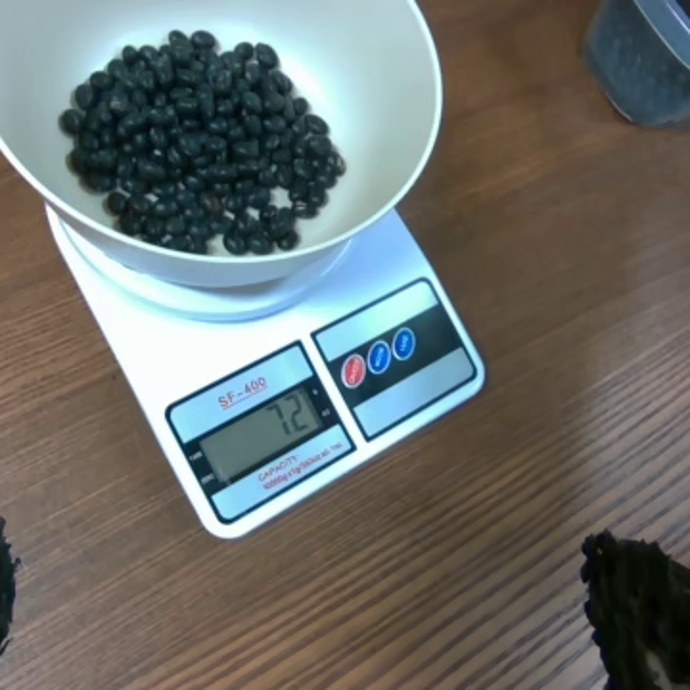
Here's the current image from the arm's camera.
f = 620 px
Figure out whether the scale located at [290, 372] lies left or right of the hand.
Left

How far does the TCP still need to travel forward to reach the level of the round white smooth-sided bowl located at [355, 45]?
About 23.7 cm

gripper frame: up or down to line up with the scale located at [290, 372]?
Down

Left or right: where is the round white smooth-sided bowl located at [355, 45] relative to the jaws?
Right

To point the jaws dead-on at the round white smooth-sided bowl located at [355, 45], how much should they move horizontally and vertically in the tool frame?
1.7 cm right, 7.2 cm up

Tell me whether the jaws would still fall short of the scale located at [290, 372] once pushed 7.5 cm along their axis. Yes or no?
Yes

